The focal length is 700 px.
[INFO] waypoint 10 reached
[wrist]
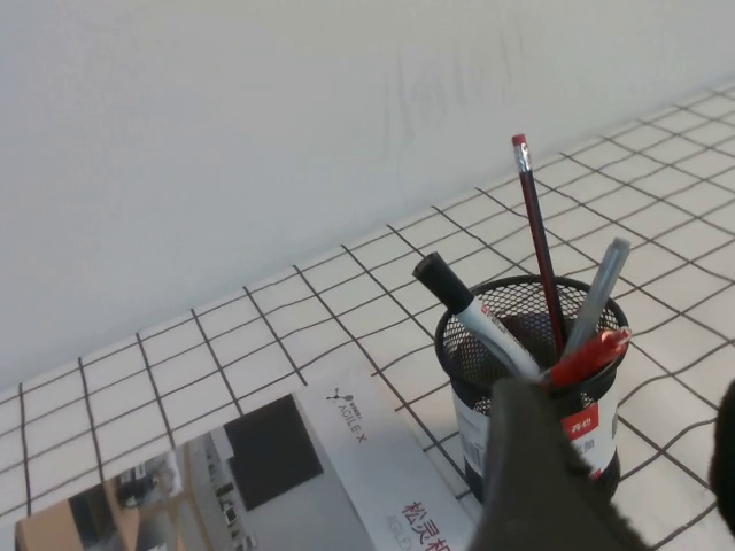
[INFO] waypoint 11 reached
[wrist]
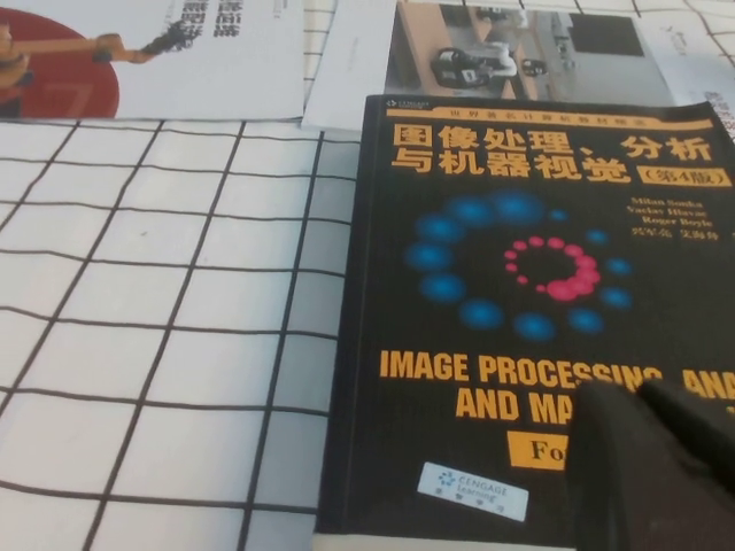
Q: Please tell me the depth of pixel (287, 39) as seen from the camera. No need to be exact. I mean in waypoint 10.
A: The camera sees pixel (287, 39) at a depth of 0.57 meters.
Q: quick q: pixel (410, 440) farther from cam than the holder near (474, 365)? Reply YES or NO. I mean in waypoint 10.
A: YES.
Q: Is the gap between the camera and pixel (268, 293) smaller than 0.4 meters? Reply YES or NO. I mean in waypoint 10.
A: NO.
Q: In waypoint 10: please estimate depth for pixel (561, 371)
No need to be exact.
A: Pixel (561, 371) has a depth from the camera of 0.33 meters.
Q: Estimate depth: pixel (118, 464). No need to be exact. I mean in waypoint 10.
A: The camera is separated from pixel (118, 464) by 0.49 meters.
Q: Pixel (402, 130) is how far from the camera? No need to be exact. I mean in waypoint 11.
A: The distance from the camera to pixel (402, 130) is 0.37 meters.
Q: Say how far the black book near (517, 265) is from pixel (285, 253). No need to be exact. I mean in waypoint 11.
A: distance from the black book near (517, 265) to pixel (285, 253) is roughly 0.12 meters
